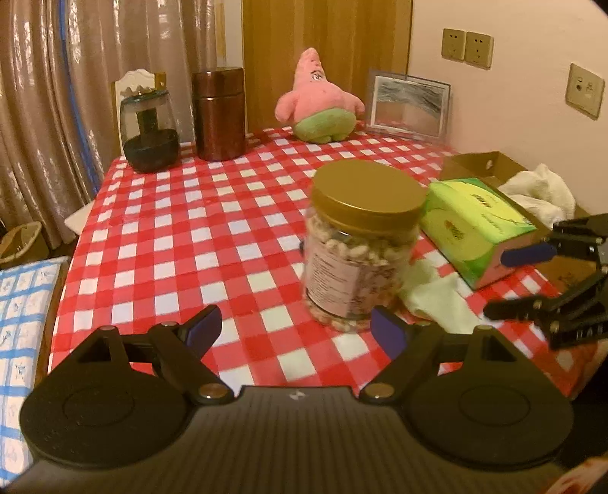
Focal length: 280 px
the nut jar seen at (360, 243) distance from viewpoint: 0.207 m
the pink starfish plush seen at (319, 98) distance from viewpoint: 0.568 m
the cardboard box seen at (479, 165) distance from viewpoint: 0.502 m
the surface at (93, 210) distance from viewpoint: 0.420 m
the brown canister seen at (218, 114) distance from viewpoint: 0.515 m
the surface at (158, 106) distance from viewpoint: 0.490 m
